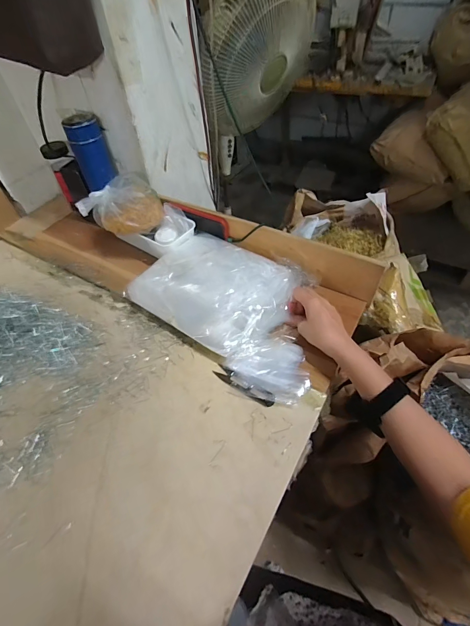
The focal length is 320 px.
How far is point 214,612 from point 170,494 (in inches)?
4.69

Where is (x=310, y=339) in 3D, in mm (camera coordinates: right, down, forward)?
(112, 39, 470)

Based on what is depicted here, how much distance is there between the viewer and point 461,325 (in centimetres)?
144.0

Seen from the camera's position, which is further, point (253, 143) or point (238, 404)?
point (253, 143)

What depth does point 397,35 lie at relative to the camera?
5.459ft

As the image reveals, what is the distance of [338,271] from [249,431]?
30.8 cm

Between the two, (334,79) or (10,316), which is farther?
(334,79)

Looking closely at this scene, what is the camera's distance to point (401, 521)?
2.042 feet

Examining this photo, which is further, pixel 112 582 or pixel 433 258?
pixel 433 258

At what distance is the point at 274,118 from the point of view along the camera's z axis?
2144mm

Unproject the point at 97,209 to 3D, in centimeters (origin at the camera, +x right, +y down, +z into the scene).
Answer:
(-25.5, -19.3, 58.9)

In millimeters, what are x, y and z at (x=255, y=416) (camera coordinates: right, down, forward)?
(29, 143, 438)

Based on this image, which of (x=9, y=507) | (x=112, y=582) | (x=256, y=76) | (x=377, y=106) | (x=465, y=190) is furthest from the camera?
(x=377, y=106)

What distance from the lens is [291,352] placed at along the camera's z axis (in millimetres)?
488

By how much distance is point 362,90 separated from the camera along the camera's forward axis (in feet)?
5.28

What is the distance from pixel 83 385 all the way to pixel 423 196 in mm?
1695

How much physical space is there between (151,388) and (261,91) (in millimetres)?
858

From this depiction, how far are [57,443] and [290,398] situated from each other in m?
0.32

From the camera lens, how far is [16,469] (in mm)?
407

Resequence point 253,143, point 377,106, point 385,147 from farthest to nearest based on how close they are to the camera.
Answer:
1. point 253,143
2. point 377,106
3. point 385,147

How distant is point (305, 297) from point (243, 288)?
0.318 feet

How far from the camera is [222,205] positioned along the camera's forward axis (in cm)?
136.8

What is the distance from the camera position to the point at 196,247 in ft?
1.93
